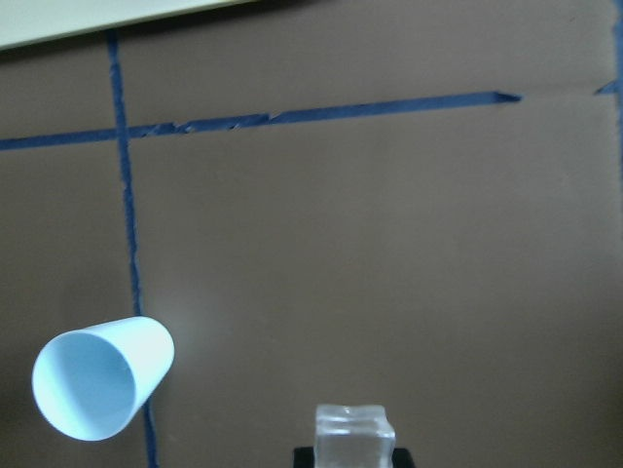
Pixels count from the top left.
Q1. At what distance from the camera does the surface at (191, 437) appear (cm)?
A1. 38.6 cm

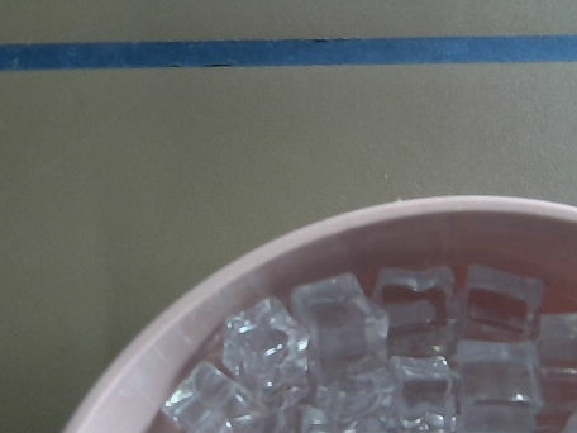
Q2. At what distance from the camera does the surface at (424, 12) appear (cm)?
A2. 22.5 cm

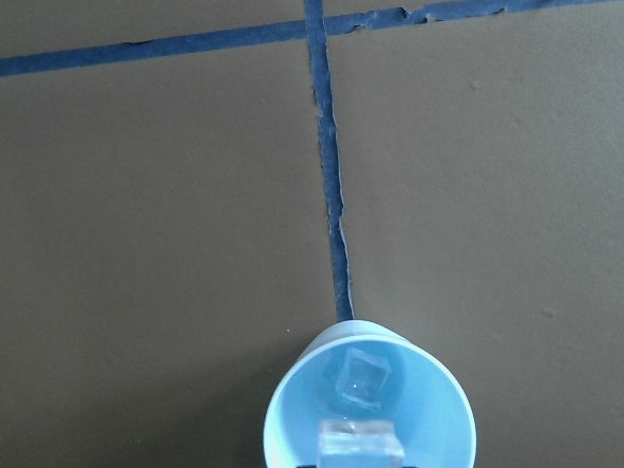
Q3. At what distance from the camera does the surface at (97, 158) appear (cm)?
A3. 26.4 cm

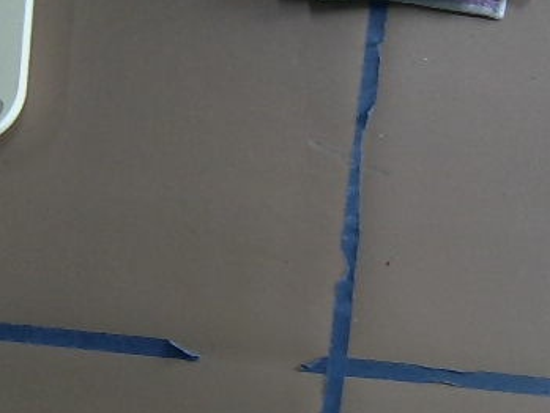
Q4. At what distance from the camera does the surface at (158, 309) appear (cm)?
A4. 39.2 cm

